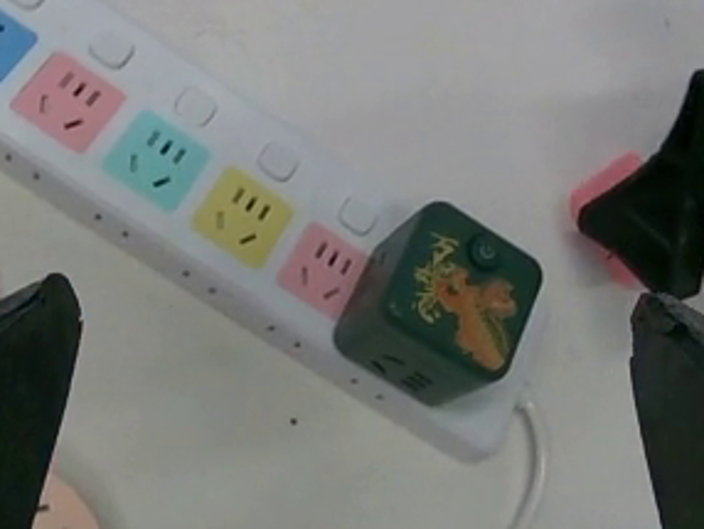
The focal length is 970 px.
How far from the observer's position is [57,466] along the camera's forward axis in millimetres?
374

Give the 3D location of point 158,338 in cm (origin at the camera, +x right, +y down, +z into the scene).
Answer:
(-7.9, 3.0, 40.4)

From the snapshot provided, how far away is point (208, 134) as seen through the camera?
405 mm

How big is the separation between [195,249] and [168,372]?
0.173 feet

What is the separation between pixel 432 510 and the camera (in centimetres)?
42.5

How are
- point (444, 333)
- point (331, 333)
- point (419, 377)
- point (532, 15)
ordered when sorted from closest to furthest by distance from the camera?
point (444, 333), point (419, 377), point (331, 333), point (532, 15)

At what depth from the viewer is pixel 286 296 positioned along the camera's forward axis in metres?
0.40

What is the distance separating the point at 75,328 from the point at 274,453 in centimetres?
26.3

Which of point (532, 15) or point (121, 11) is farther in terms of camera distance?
point (532, 15)

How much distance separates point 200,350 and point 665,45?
345mm

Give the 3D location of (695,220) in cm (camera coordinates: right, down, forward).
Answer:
(14.1, -1.8, 38.8)

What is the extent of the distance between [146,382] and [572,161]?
0.839ft

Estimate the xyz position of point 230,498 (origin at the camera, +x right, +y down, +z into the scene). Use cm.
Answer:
(-4.8, 9.3, 39.5)

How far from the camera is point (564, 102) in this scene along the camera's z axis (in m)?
0.53

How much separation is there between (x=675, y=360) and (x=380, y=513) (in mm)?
306

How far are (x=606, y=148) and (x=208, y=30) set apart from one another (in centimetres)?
22.7

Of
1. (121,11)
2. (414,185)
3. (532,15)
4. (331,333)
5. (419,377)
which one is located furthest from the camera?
(532,15)

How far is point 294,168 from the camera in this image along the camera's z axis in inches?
16.37

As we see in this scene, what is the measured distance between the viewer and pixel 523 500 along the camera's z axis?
1.456 ft

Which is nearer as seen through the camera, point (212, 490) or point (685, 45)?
point (212, 490)

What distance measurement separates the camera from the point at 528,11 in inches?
21.11

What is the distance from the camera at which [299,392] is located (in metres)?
0.42

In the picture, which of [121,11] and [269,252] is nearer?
[269,252]
